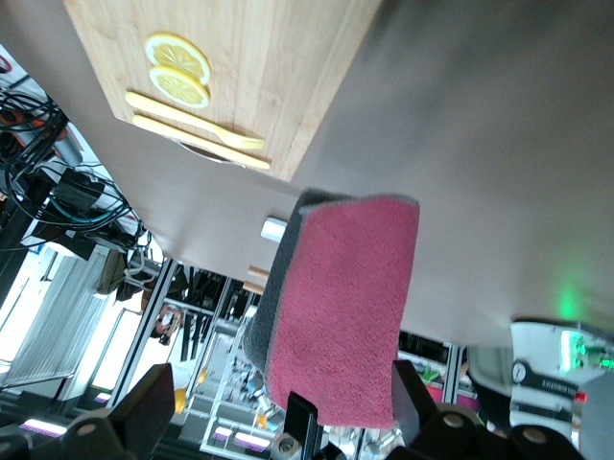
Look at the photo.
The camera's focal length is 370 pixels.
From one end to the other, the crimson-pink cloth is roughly 16.5 cm.
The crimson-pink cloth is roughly 9.1 cm across.
